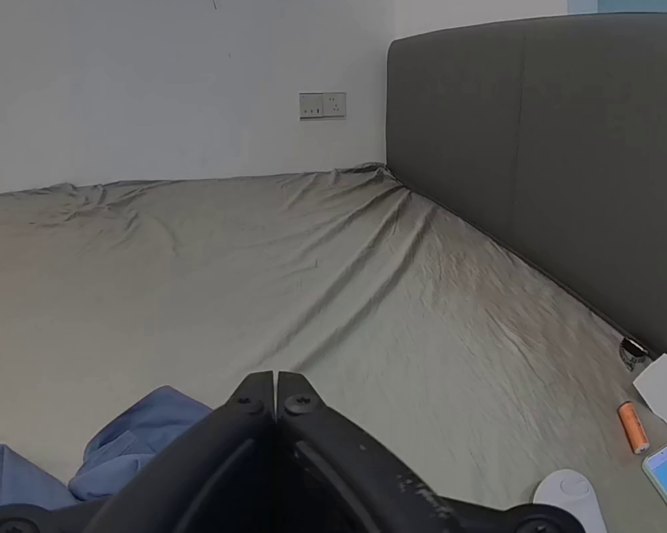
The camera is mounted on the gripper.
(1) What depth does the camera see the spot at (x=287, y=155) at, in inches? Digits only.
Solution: 54.2
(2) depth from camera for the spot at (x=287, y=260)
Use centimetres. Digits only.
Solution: 77.5
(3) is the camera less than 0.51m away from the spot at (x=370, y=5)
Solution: no
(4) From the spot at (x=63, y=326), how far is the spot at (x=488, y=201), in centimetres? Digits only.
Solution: 91.5
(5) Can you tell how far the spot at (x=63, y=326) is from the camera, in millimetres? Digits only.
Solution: 512
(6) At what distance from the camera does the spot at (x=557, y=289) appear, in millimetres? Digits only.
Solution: 674
